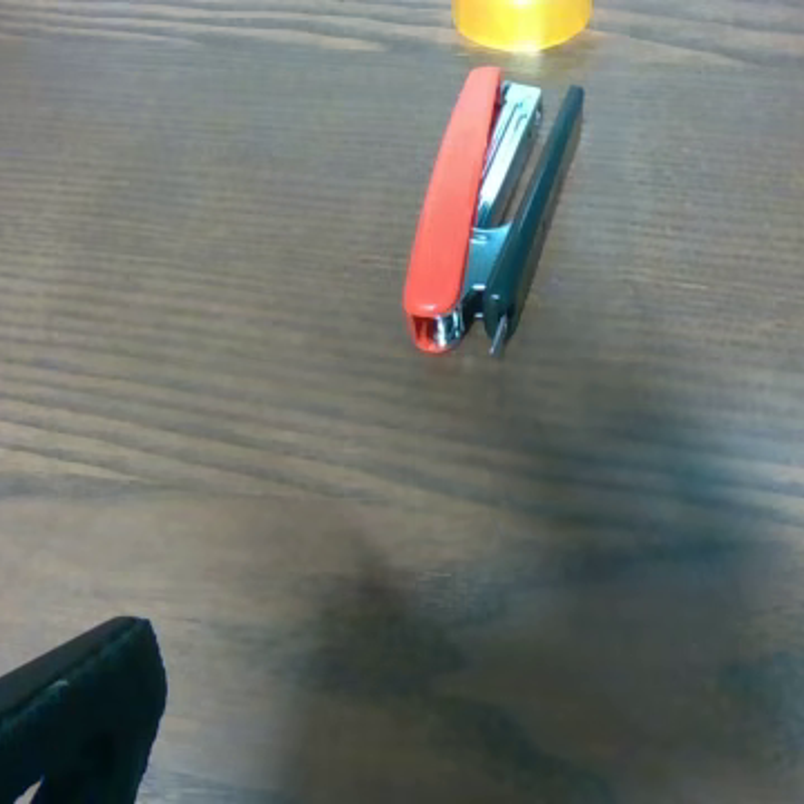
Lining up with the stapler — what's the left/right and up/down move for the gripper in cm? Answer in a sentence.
Shift 0.5 cm to the left and 2.0 cm up.

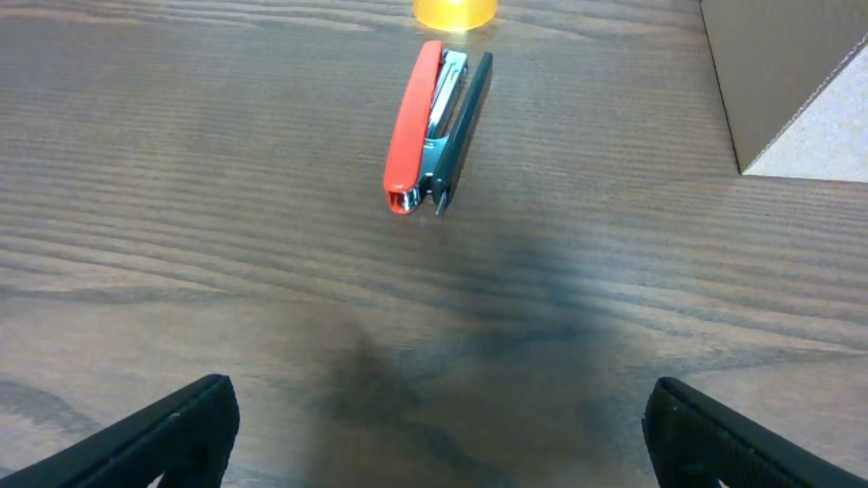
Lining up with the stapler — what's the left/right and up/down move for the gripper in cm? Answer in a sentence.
Shift 0.5 cm to the left and 2.2 cm up.

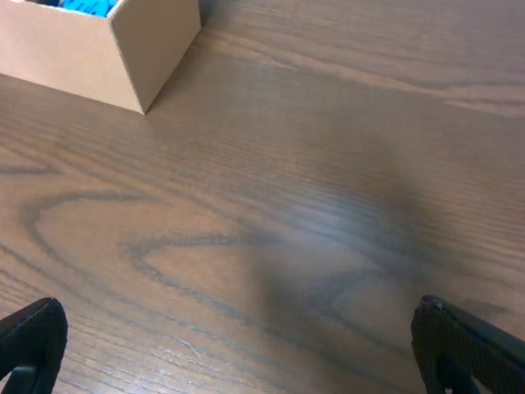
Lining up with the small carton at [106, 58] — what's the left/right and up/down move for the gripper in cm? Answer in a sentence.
Shift 10.5 cm to the left and 5.3 cm up.

